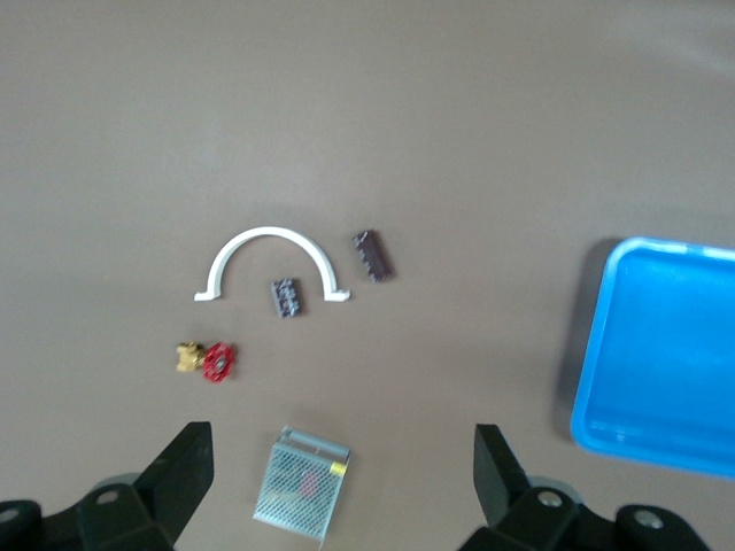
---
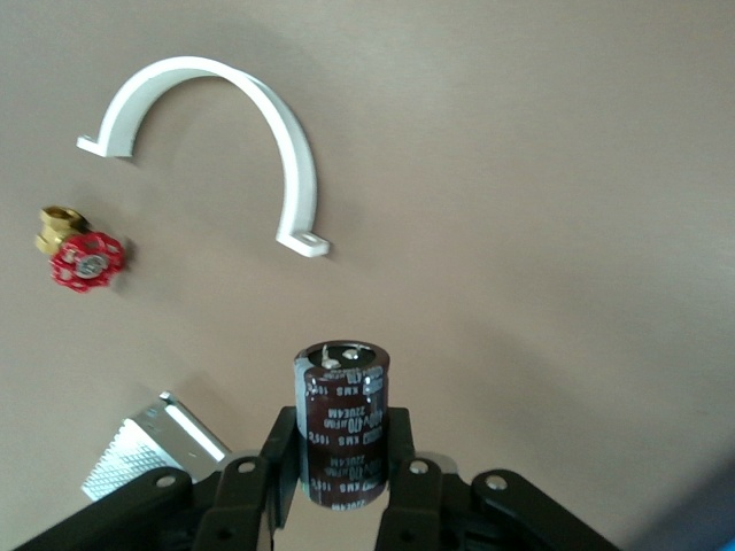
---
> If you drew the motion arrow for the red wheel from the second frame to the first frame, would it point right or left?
Right.
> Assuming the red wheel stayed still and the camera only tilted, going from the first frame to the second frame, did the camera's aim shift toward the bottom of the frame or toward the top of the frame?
Toward the bottom of the frame.
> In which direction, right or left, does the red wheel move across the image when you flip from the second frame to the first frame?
Right.
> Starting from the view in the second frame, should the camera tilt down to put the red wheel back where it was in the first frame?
No.
